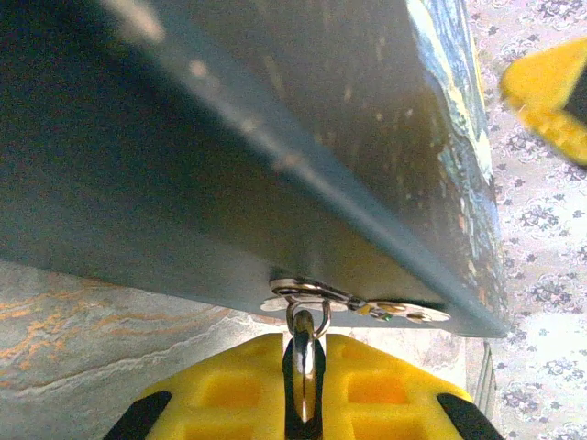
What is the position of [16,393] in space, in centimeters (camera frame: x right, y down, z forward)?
(-5.4, 3.3, 6.8)

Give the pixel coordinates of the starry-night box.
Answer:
[275, 137]

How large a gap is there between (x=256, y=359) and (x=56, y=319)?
0.043m

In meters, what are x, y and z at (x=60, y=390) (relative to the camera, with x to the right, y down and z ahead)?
(-0.049, 0.036, 0.074)

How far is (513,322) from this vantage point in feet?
1.866

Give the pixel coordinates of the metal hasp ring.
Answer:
[308,295]

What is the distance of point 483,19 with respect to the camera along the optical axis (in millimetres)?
541

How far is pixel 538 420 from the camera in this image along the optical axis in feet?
1.857

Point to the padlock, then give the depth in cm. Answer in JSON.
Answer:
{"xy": [306, 367], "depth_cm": 7.0}

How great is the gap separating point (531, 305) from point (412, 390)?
1.979 ft

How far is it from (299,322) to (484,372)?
1.817 ft

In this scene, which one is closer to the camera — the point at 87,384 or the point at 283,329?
the point at 87,384

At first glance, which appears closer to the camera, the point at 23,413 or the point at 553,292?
the point at 23,413

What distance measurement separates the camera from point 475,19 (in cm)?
54.6

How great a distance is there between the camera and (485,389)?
505mm

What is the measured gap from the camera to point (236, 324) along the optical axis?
119 mm

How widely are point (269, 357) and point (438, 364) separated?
0.290 meters

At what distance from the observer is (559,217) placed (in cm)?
52.1

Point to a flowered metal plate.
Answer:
(404, 312)

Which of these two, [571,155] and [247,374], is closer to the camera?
[247,374]

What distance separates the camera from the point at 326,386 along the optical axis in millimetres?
67
